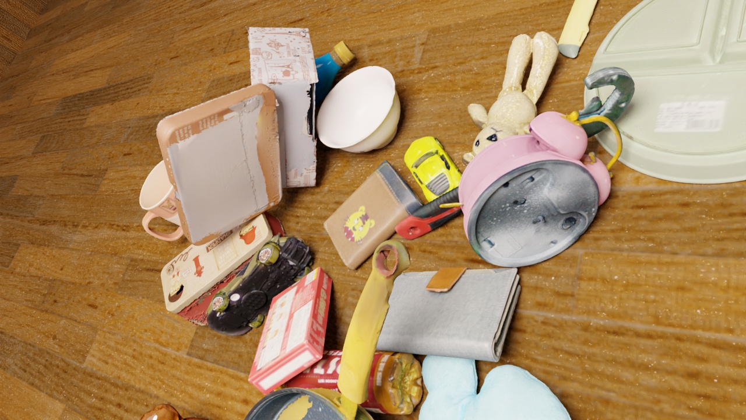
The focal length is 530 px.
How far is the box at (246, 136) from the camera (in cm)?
64.9
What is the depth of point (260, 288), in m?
0.635
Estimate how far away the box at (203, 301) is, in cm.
71.2
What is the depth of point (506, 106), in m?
0.524
